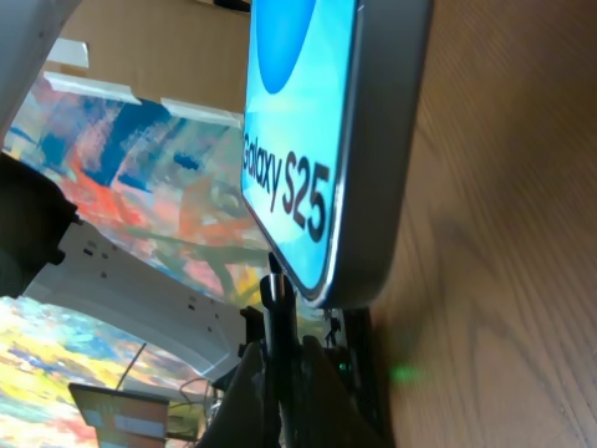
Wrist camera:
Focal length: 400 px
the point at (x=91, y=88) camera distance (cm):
80
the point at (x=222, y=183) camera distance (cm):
100
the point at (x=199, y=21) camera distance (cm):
71
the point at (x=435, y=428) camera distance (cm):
34
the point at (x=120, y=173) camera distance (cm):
97
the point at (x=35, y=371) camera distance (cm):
179
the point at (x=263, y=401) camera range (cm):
7
